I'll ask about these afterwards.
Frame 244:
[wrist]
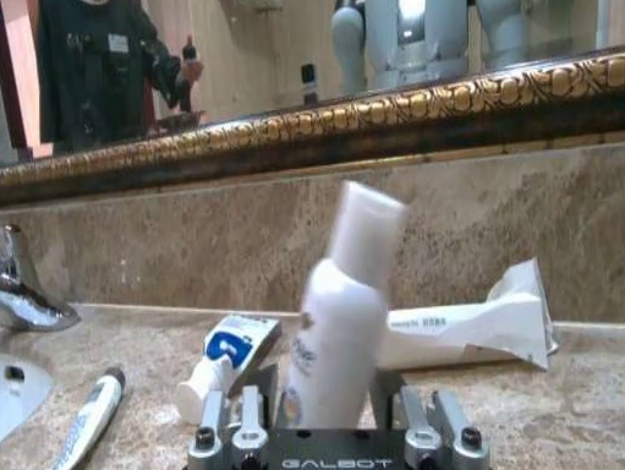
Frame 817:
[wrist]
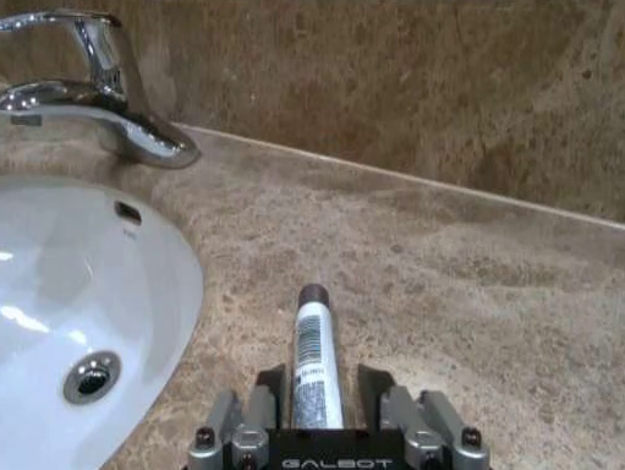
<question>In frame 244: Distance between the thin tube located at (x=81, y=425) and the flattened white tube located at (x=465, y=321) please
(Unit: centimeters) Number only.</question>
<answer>30.8</answer>
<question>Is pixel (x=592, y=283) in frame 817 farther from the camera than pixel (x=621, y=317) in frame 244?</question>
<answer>no</answer>
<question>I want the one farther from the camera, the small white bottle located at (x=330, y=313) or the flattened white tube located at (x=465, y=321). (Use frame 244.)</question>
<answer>flattened white tube</answer>
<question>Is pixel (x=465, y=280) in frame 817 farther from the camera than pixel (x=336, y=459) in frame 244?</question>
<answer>yes</answer>
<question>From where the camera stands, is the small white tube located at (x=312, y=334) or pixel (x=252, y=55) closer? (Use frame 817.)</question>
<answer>small white tube located at (x=312, y=334)</answer>
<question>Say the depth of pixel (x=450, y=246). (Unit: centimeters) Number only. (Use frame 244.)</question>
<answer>40.6</answer>
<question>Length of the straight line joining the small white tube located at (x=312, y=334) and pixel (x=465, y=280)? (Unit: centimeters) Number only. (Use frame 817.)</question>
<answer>12.3</answer>
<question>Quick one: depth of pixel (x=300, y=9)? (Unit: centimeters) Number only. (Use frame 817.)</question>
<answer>38.4</answer>
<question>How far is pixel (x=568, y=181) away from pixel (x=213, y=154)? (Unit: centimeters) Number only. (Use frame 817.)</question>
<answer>34.6</answer>
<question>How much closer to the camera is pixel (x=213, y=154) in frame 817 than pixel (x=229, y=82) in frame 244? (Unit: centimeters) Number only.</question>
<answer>201.7</answer>
